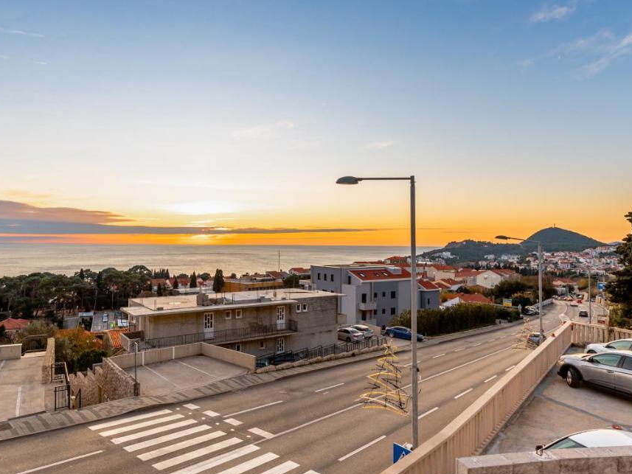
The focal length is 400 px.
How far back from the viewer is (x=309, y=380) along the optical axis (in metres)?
20.7

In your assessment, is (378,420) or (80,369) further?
(80,369)

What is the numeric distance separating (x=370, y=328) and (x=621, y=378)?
1360 inches

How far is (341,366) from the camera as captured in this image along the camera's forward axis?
80.4 feet

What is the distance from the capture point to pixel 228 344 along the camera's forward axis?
30944 mm

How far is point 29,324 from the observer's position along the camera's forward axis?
5353cm

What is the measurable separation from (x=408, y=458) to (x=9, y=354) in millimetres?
27308

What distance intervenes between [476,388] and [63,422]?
60.5 feet

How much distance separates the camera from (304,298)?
1410 inches

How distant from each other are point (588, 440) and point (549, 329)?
4548 cm

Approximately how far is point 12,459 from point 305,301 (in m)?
26.3

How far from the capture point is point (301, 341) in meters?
35.3

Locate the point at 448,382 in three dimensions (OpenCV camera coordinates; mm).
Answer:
(6960, 7945, 22384)

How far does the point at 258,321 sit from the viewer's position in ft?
108

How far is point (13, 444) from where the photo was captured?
1130 cm

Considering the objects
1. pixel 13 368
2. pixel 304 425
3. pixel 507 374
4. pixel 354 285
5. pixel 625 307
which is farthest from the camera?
pixel 354 285

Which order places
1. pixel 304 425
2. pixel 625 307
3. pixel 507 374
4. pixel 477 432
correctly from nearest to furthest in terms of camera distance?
pixel 477 432, pixel 507 374, pixel 304 425, pixel 625 307

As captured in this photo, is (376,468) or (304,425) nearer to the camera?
(376,468)

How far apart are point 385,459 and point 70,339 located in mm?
39102

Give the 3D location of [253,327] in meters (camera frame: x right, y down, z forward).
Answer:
(-5.30, 7.57, 32.51)

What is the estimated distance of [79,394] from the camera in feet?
56.7

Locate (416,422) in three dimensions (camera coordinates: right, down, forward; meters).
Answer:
(2.18, 4.21, 9.26)

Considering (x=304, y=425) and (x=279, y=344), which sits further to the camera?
(x=279, y=344)
